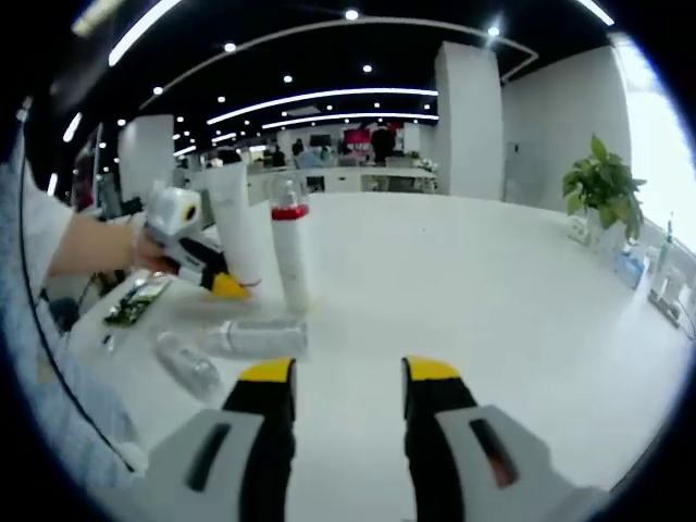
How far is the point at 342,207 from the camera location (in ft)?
2.794

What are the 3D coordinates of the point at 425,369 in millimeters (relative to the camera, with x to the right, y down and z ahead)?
(35, 50, 92)

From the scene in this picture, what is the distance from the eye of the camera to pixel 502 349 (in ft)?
0.659

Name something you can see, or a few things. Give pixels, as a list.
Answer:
- red band [290, 213]

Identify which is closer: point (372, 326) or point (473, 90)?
point (372, 326)

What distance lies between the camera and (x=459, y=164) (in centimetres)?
227.9

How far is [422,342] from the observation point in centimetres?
23.3

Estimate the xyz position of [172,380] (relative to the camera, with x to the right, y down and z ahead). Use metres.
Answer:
(-0.197, 0.134, 0.168)

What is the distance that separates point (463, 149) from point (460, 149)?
0.139 ft

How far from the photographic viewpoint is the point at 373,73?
3.194 metres

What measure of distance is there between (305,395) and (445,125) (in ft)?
9.996

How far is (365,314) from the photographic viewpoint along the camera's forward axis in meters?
0.283

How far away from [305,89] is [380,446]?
17.373ft

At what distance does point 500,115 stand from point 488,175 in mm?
832

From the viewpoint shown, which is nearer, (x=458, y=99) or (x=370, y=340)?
(x=370, y=340)

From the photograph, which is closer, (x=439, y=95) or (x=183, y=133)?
(x=439, y=95)

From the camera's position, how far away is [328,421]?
15.3cm

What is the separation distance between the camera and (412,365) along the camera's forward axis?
96mm
